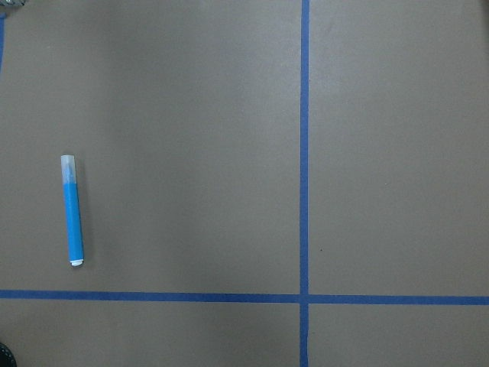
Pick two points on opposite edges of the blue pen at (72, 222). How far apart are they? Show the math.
Actual span ≈ 13.2 cm
Endpoints: (67, 155), (76, 265)
Span in the image = √((76 - 67)² + (265 - 155)²) = 110 px
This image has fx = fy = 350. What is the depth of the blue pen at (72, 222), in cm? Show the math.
Distance from the camera = focal length · actual span / span in the image = 350 · 13.2 / 110 = 42.0 cm
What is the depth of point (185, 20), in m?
0.462
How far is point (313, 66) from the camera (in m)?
0.454
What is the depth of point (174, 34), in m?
0.460
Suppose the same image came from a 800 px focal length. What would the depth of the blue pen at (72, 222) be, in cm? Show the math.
Distance from the camera = focal length · actual span / span in the image = 800 · 13.2 / 110 = 96.0 cm
